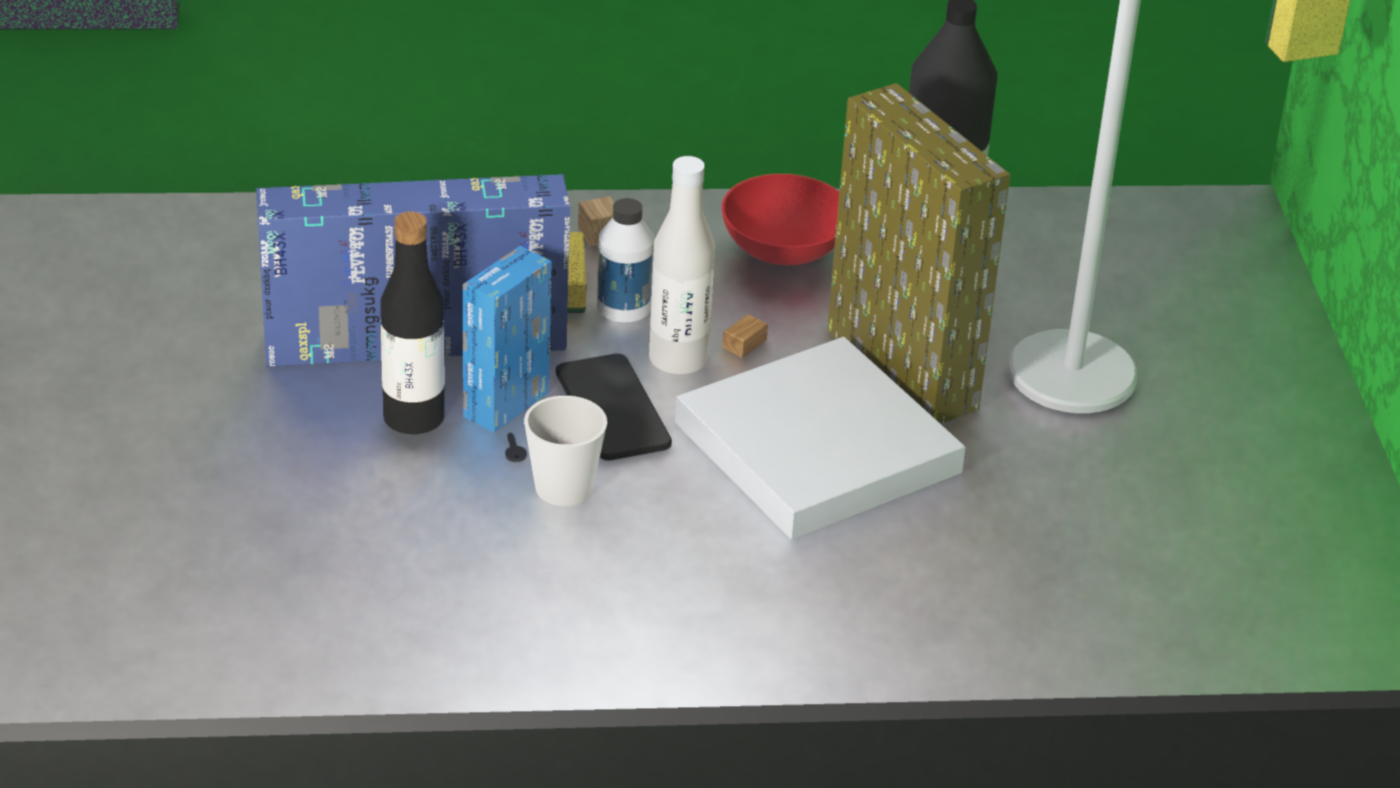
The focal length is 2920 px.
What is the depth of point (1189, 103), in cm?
476.8
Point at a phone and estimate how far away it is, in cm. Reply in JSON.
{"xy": [618, 404], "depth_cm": 288.3}
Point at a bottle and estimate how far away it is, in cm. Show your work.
Position in the image: (625, 264)
Opposite edges: (623, 321), (627, 198)
Size in pixels = sqrt((627 - 623)^2 + (321 - 198)^2) = 123 px
True size ≈ 13.2 cm
Depth = focal length * true size / size in pixels = 2920 * 13.2 / 123 = 313.4 cm
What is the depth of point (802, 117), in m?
4.680
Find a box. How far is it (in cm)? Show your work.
Position in the image: (506, 338)
Opposite edges: (507, 255), (507, 423)
Size in pixels = 423 - 255 = 168 px
True size ≈ 17.1 cm
Depth = focal length * true size / size in pixels = 2920 * 17.1 / 168 = 297.2 cm
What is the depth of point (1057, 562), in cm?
273.7
